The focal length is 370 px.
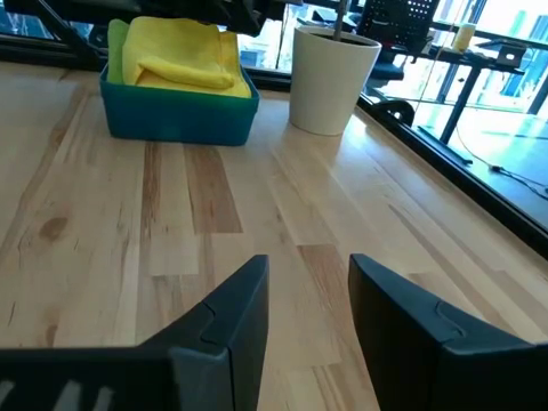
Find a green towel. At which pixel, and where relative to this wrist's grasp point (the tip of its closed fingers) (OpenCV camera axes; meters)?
(117, 37), offset (-0.191, -0.212, 0.315)

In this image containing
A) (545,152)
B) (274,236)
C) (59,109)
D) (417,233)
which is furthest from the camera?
(545,152)

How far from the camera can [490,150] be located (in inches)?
128.26

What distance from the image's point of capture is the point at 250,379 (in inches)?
2.96

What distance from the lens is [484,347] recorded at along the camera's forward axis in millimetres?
56

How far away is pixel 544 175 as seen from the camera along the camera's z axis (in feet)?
9.843

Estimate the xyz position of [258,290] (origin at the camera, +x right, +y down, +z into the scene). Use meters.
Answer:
(-0.003, 0.019, 0.082)

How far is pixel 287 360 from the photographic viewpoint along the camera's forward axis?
232mm

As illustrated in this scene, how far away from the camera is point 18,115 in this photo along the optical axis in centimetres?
43.6

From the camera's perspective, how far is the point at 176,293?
25.9 cm

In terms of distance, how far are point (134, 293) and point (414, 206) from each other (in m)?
0.325

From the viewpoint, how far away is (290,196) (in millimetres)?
400

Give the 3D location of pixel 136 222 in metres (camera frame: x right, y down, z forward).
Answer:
(-0.117, 0.014, 0.316)

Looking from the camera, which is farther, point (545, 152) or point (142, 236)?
point (545, 152)

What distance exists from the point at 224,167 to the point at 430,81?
140.46 inches

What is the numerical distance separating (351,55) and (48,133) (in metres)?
0.387

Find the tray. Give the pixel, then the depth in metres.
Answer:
(178, 117), 0.435 metres

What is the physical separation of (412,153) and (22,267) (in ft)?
1.728

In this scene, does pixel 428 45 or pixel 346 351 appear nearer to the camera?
pixel 346 351
